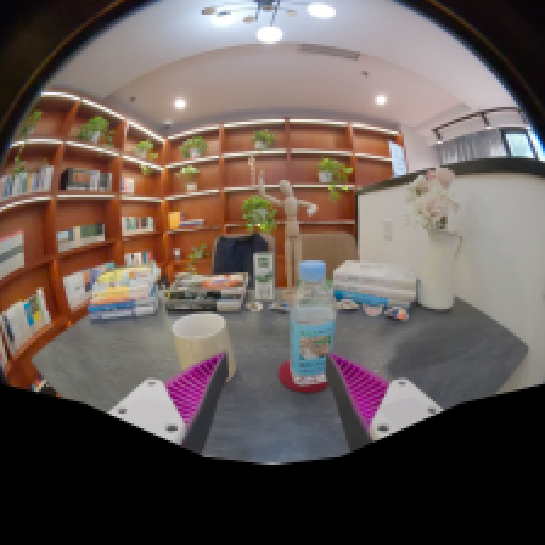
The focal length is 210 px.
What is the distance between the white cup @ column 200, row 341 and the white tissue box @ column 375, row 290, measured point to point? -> 438 mm
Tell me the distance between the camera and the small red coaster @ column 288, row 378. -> 280 mm
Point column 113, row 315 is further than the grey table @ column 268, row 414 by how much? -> 231 mm
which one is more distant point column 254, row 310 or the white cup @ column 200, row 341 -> Point column 254, row 310
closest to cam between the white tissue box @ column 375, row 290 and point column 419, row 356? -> Point column 419, row 356
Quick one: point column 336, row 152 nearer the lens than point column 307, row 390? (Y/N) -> N
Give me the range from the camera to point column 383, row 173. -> 2250 mm
